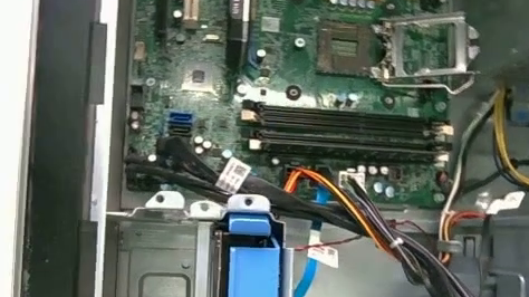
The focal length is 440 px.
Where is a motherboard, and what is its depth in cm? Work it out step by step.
Position in the image: (286, 55)
Endpoints: (132, 52), (468, 77)
Size in the image = sqrt((468 - 132)^2 + (77 - 52)^2) = 337 px
Actual size ≈ 24.9 cm
Distance from the camera = focal length * actual size / size in the image = 440 * 24.9 / 337 = 32.5 cm
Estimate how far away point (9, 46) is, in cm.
32.8
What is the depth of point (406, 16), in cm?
34.4
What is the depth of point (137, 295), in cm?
32.8
